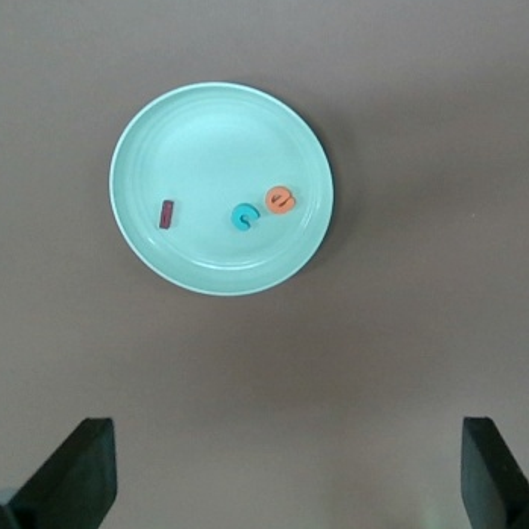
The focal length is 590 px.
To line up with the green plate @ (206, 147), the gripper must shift left.
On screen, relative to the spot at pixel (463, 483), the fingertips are higher.
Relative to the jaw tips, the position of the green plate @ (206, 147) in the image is higher.
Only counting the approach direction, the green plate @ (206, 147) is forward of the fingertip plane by 14.6 in.
